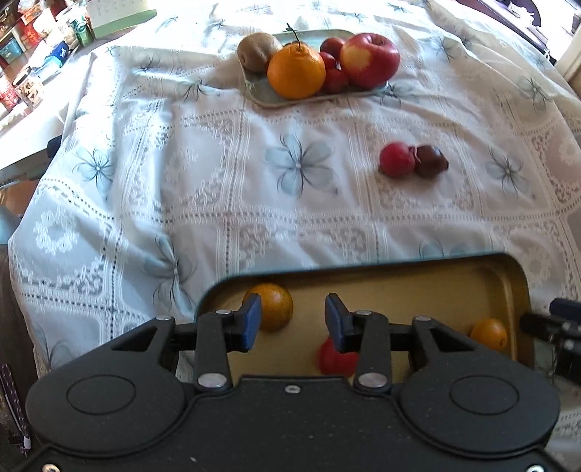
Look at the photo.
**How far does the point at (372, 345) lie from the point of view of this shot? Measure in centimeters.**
approximately 7.7 cm

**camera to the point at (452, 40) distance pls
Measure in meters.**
approximately 0.328 m

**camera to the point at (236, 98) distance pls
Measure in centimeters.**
approximately 29.0 cm

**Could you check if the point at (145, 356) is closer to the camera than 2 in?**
no

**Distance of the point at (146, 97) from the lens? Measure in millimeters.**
approximately 336 mm

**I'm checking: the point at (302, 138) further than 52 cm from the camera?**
no

